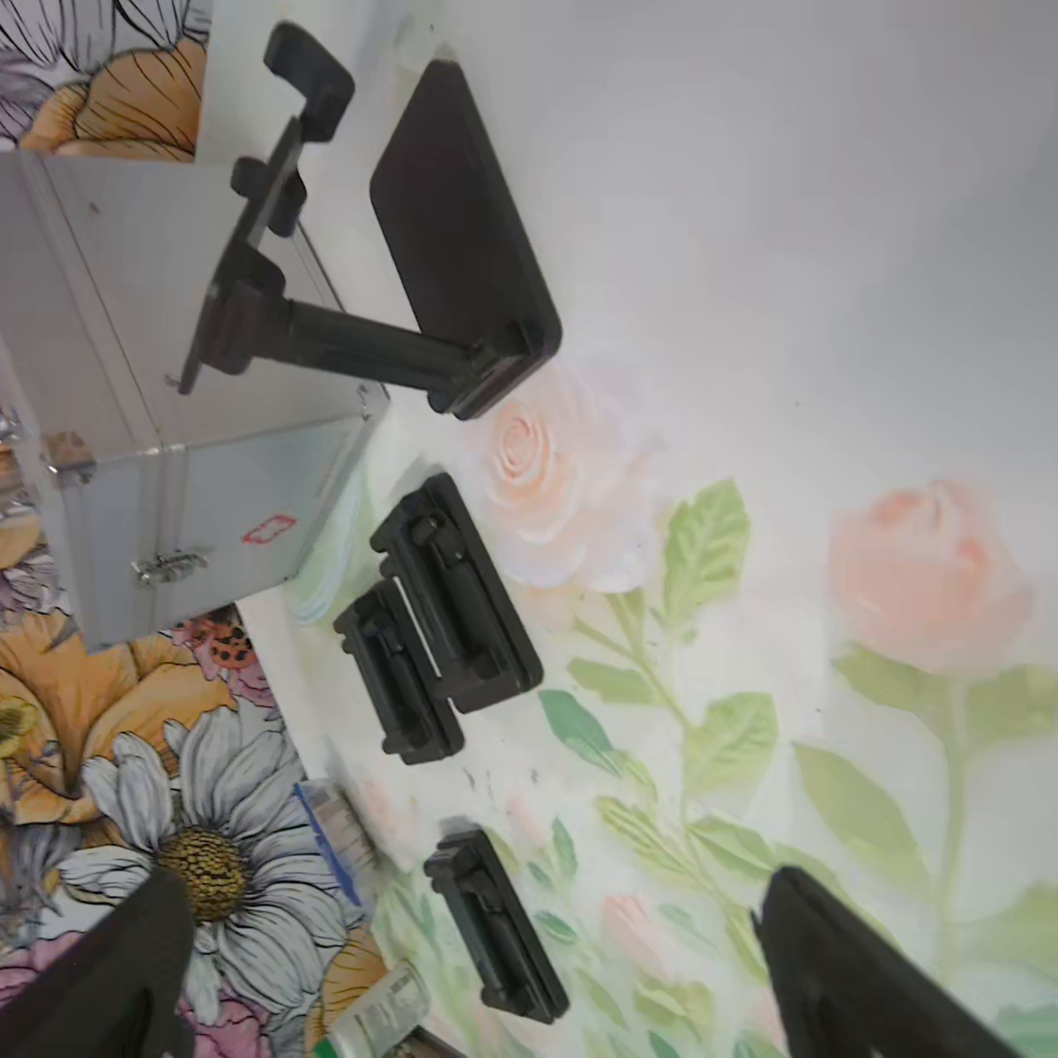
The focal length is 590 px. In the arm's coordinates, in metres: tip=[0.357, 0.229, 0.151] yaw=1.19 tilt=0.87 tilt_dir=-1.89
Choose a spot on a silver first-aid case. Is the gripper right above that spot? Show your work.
Silver first-aid case: pixel (182, 490)
Going straight down, the gripper lands at: (845, 575)
Gap right in the picture ≈ -0.261 m
Gap up in the picture ≈ -0.030 m (measured parallel to the ground, though from here the point appears above the landing spot)
Picture right, in the arm's axes = (cos(yaw), sin(yaw)) = (cos(1.19), sin(1.19)) = (0.372, 0.928)
Picture up, in the arm's axes = (-sin(yaw), cos(yaw)) = (-0.928, 0.372)
Move = gap right · picture right + gap up · picture up = -0.261 · (0.372, 0.928) + (-0.030) · (-0.928, 0.372) = (-0.069, -0.253) m
Target = tip + move = (0.357, 0.229) + (-0.069, -0.253) = (0.288, -0.024) m
Length of the move = √((-0.069)² + (-0.253)²) = 0.262 m
Lined up (within 0.02 m)? 0.262 ≥ 0.02, so no
